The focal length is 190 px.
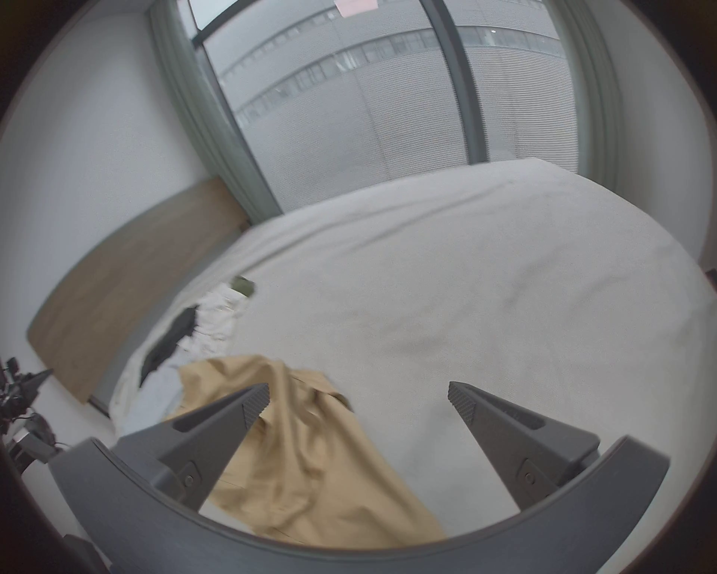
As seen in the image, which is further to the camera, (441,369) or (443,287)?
(443,287)

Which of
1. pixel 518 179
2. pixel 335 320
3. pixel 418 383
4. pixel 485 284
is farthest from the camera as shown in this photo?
pixel 518 179

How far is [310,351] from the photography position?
296 millimetres

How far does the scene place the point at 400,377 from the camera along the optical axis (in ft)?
0.712

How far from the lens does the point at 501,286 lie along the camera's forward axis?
25.4cm

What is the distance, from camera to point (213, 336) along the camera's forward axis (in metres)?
0.384

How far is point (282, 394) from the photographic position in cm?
18.7

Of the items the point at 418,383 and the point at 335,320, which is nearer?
the point at 418,383

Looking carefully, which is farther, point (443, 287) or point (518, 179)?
point (518, 179)

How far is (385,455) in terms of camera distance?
0.514 ft

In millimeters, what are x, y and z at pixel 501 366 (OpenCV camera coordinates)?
(160, 88, 176)

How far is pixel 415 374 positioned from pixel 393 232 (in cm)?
37.7

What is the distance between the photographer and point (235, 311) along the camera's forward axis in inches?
18.19

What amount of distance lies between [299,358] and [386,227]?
16.00 inches

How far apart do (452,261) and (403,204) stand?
0.373 m

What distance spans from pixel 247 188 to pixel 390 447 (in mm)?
1487

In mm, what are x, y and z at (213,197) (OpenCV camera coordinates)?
(-962, -603, 1029)

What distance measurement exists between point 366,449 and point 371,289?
258mm

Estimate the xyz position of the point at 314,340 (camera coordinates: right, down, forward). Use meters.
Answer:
(-0.073, 0.088, 0.311)

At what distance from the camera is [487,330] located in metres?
0.215

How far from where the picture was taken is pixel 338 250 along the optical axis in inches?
20.37

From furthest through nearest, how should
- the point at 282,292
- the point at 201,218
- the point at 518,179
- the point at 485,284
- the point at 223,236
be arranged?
1. the point at 223,236
2. the point at 201,218
3. the point at 518,179
4. the point at 282,292
5. the point at 485,284

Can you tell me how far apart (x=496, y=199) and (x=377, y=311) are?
501mm
